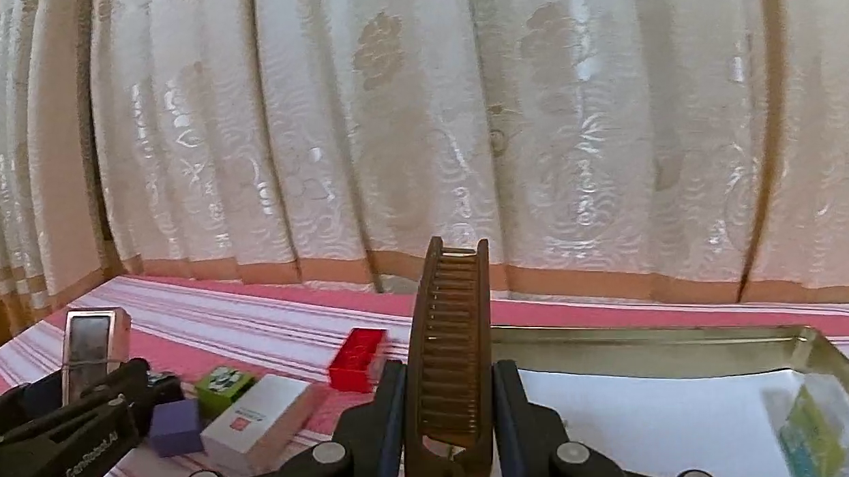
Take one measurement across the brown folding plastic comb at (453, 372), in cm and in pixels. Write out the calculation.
Real size ≈ 2.2 cm
Edge pixels: (406, 372), (491, 372)
Apparent size = 491 − 406 = 85 px
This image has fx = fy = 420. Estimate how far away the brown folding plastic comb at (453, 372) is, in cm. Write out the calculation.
Distance from the camera = focal length × real size / apparent size = 420 × 2.2 / 85 = 10.9 cm
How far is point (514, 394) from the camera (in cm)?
9.9
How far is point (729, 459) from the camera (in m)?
0.195
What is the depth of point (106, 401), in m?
0.128
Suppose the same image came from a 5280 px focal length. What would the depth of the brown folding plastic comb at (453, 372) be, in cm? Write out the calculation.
Distance from the camera = focal length × real size / apparent size = 5280 × 2.2 / 85 = 136.7 cm
